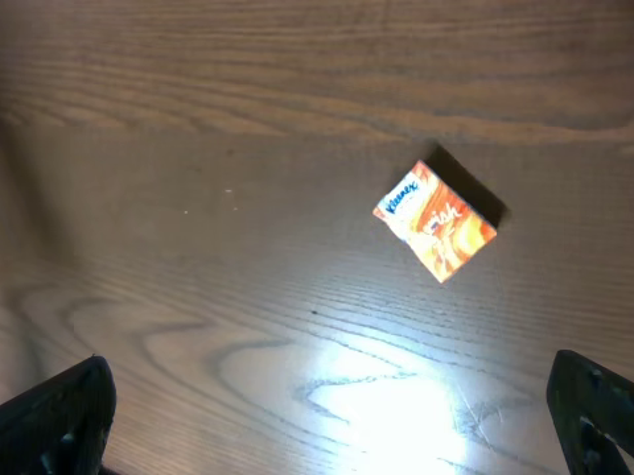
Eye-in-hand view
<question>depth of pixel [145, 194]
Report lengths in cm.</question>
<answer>43.2</answer>
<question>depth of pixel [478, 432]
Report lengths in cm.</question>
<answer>32.3</answer>
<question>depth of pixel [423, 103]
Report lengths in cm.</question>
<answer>32.1</answer>
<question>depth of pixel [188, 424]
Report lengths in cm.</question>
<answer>43.3</answer>
